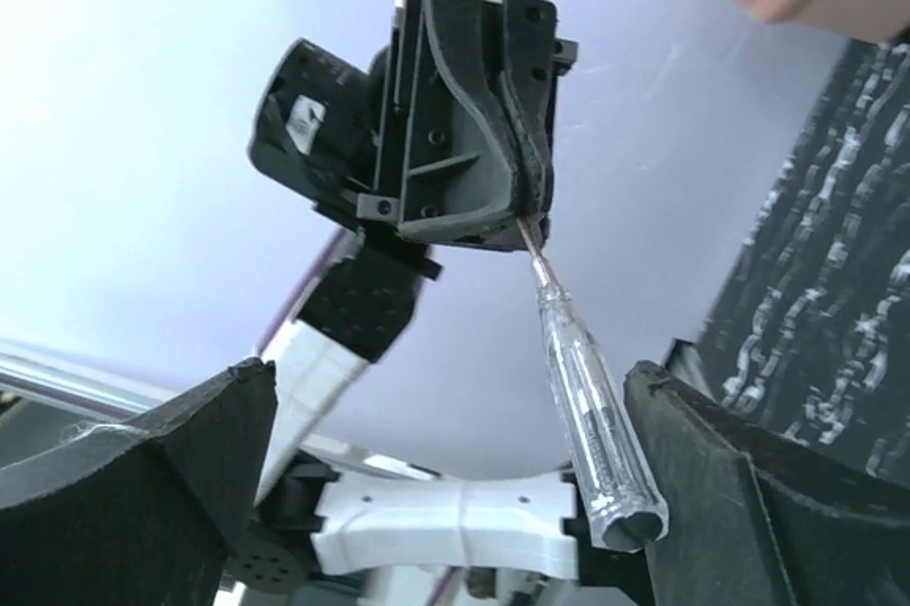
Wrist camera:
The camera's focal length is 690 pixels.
(1) How far from the tips of my gripper is the screwdriver? I need it in centimeters. Tell me briefly.
Solution: The gap is 4.8 cm.
